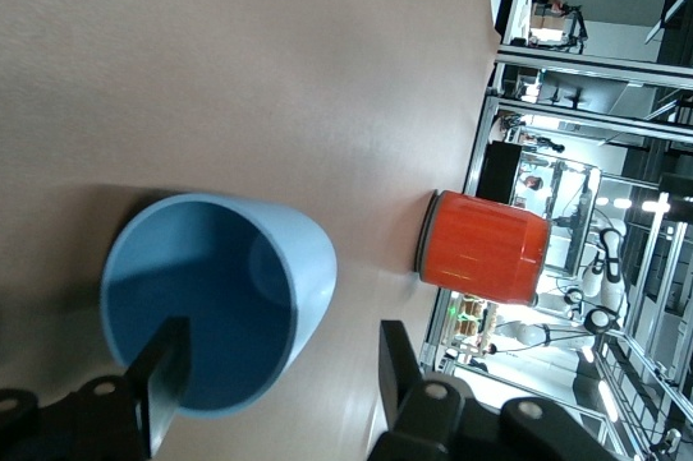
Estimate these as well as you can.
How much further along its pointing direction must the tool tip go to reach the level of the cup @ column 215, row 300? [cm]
around 7.6 cm
